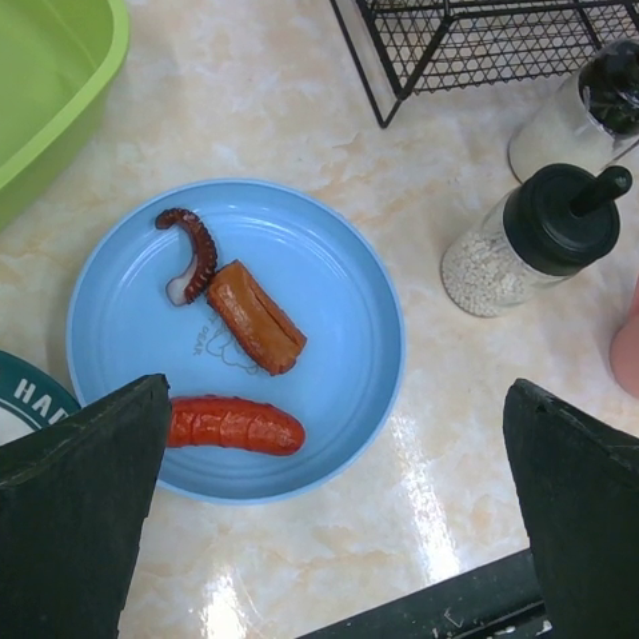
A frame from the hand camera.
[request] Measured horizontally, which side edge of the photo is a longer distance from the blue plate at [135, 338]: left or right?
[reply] right
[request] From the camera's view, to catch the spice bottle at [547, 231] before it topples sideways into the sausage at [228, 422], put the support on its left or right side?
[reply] left
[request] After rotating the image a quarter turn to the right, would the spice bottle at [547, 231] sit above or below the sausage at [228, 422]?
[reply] below
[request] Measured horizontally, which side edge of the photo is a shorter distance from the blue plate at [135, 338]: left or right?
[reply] left
